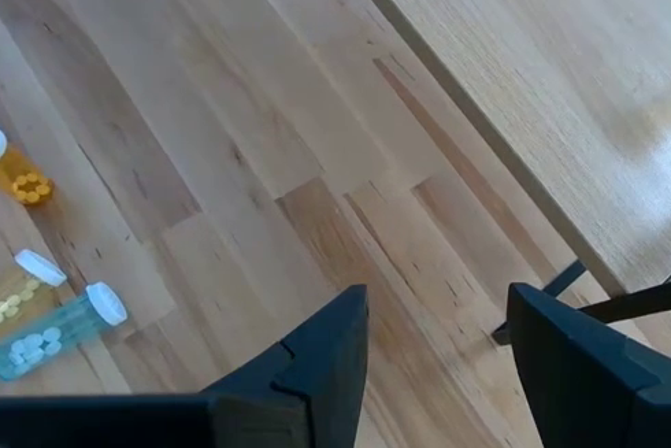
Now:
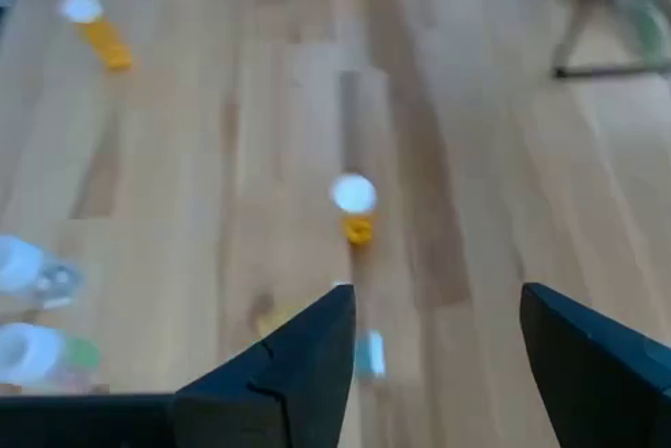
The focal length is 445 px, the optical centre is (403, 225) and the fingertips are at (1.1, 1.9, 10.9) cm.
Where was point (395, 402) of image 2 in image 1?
[156, 342]
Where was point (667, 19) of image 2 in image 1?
out of view
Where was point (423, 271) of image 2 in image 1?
[132, 200]
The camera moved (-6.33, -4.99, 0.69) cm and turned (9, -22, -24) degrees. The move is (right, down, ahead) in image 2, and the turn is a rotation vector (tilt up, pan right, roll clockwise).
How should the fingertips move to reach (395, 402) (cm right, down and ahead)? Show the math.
Match in image 1: (156, 342)
Lens distortion: small
Corrected for the turn = (156, 342) rotated by (-9, 22, 24) degrees = (304, 329)
Parallax in x = 304 - 395 = -91 px
Pixels from centre = 304 - 403 = -99 px
Depth = (focal length * move right - pixels from centre * move ahead) / parallax = (445 * (-6.33) - (-99) * 0.69) / (-91) = (-2816.85 - (-68.31)) / (-91) = -2748.54 / (-91) = 30.2 cm
Right of the camera = (x - centre x) * depth / focal length = (395 - 403) * 30.2 / 445 = -0.5 cm
Down from the camera = (y - centre y) * depth / focal length = (402 - 225) * 30.2 / 445 = 12.0 cm
Offset = (right, down, depth) - fingertips = (-0.5, 12.0, 30.2) - (1.1, 1.9, 10.9) = (-1.6, 10.1, 19.3) cm
Between the fingers? no
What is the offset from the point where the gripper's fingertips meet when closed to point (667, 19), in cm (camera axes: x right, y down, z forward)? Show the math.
Match in image 1: out of view, so can't triangulate
Estimated depth ~ 26.2 cm
Right of the camera ~ 15.7 cm
Down from the camera ~ -12.3 cm
Offset = (right, down, depth) - fingertips = (15.7, -12.3, 26.2) - (1.1, 1.9, 10.9) = (14.6, -14.2, 15.3) cm
Between the fingers? no
